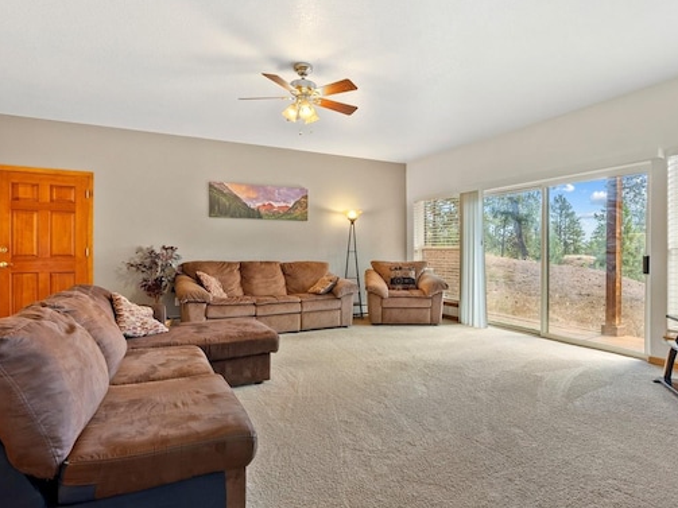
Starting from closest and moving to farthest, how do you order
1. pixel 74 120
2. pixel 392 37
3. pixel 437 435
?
pixel 437 435 → pixel 392 37 → pixel 74 120

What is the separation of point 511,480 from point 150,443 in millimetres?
1581

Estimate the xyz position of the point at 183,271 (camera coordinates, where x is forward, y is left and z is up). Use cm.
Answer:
(520, 210, -24)

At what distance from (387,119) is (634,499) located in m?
4.04

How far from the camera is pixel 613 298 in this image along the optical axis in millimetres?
4081

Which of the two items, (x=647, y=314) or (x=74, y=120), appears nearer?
(x=647, y=314)

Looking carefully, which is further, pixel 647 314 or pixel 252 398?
pixel 647 314

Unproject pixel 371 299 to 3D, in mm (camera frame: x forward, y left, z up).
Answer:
(5666, -481, -683)

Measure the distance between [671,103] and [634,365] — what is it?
2445 mm

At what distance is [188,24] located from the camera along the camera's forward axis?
8.75 ft

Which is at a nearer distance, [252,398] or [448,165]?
[252,398]

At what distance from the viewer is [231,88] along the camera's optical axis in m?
3.71

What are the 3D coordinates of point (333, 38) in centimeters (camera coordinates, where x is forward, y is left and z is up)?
(280, 4, 157)

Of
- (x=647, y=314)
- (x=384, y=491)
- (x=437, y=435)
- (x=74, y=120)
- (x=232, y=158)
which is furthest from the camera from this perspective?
(x=232, y=158)

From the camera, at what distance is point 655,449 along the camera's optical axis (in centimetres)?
203

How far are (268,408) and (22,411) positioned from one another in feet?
5.28

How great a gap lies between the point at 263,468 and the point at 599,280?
4056mm

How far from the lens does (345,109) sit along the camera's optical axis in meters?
3.52

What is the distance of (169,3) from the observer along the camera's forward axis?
2.44 m

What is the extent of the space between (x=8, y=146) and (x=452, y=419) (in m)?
5.47

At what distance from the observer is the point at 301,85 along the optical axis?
324cm

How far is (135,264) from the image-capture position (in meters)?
5.03

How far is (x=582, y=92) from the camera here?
12.4ft
